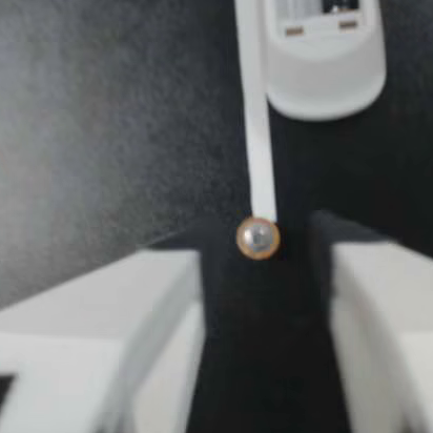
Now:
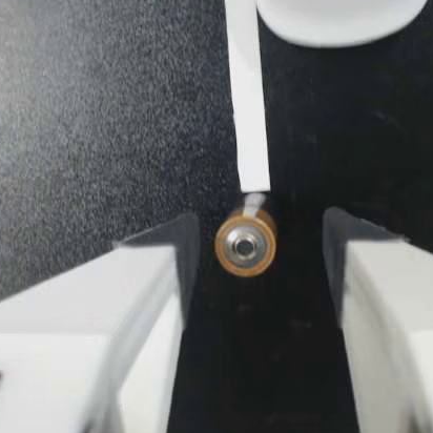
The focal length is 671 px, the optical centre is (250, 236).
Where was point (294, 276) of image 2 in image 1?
[294, 287]
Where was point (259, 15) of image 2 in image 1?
[267, 98]
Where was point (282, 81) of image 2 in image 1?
[284, 145]
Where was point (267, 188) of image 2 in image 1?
[273, 221]
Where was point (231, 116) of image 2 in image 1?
[248, 169]
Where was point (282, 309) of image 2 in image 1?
[285, 312]
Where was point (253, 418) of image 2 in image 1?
[263, 401]
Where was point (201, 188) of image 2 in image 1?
[225, 221]
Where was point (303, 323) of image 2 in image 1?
[301, 323]
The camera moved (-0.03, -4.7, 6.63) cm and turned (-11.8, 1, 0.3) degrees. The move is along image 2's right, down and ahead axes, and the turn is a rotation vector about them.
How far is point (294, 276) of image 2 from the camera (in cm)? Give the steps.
Match in image 1: (294, 287)
Lens distortion: small
Without the rotation = (294, 287) rotated by (11.8, -1, -0.3) degrees = (282, 148)
Disparity in y = 148 - 276 = -128 px
Pixels from centre = 148 - 236 = -88 px
Depth = (focal length * move down - pixels from centre * move ahead) / disparity = (671 * (-4.7) - (-88) * 6.63) / (-128) = (-3153.7 - (-583.44)) / (-128) = -2570.26 / (-128) = 20.1 cm
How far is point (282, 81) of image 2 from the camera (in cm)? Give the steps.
Match in image 1: (284, 145)
Lens distortion: small
Without the rotation = (284, 145) rotated by (11.8, -1, -0.3) degrees = (273, -2)
Disparity in y = -2 - 81 = -83 px
Pixels from centre = -2 - 236 = -238 px
Depth = (focal length * move down - pixels from centre * move ahead) / disparity = (671 * (-4.7) - (-238) * 6.63) / (-83) = (-3153.7 - (-1577.94)) / (-83) = -1575.76 / (-83) = 19.0 cm
